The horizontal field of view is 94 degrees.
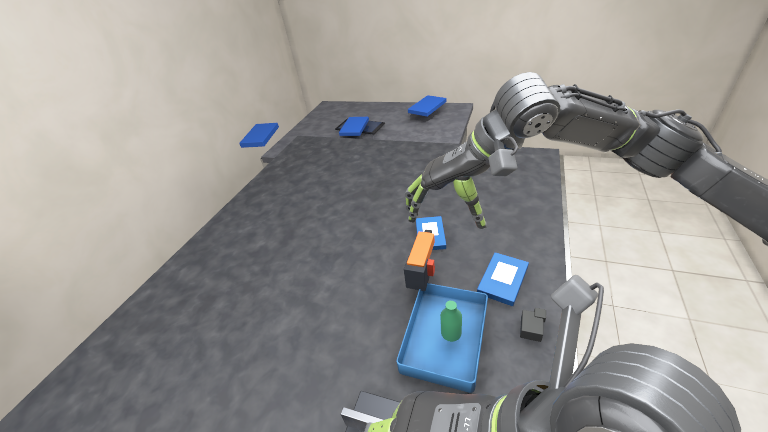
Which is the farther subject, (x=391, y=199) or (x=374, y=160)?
(x=374, y=160)

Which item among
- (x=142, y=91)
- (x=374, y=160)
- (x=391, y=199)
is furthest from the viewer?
(x=142, y=91)

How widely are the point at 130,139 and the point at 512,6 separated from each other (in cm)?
233.5

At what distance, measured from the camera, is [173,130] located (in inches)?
79.43

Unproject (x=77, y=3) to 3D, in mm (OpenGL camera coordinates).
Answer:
(-1304, 904, -1522)

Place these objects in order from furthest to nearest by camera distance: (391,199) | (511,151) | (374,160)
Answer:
(374,160) → (391,199) → (511,151)

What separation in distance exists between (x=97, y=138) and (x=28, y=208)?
40.5cm

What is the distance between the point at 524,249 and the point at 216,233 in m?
0.986

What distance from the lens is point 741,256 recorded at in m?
1.847

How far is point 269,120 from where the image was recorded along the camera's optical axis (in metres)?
2.788

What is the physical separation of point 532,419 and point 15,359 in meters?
2.084

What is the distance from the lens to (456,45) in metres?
2.512

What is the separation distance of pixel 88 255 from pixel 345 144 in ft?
4.314

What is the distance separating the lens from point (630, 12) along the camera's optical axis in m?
2.096

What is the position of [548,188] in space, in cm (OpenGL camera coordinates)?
(54.6, 9.1, -118.9)

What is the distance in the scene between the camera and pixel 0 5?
130.2 centimetres

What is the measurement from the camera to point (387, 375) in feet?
2.504

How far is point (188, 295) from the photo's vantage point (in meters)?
1.011

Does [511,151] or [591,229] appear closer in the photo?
[511,151]

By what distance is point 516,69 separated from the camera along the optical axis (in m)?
2.486

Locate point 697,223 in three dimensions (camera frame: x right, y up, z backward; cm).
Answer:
(180.3, -4.3, -205.8)

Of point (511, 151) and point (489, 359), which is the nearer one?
point (511, 151)

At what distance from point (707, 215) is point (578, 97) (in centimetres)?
231.1
